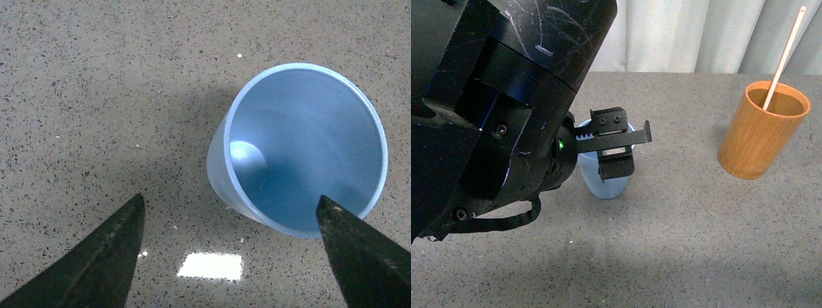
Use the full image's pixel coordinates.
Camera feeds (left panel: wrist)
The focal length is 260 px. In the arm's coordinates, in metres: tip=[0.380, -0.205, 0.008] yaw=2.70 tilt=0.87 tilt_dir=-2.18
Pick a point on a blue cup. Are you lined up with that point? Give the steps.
Blue cup: pixel (302, 147)
Where the gripper would land if lowered straight down: (230, 204)
Error right in the image ≈ 0.062 m
Error up in the image ≈ 0.046 m
Image right, in the arm's axes = (cos(yaw), sin(yaw)) = (cos(2.70), sin(2.70)) = (-0.904, 0.427)
Image up, in the arm's axes = (-sin(yaw), cos(yaw)) = (-0.427, -0.904)
Move = error right * image right + error up * image up = 0.062 * (-0.904, 0.427) + 0.046 * (-0.427, -0.904) = (-0.076, -0.015) m
Goal = tip + move = (0.380, -0.205) + (-0.076, -0.015) = (0.304, -0.220) m
Length of the move = sqrt((-0.076)^2 + (-0.015)^2) = 0.077 m
Lined up (within 0.02 m)? 0.077 >= 0.02, so no
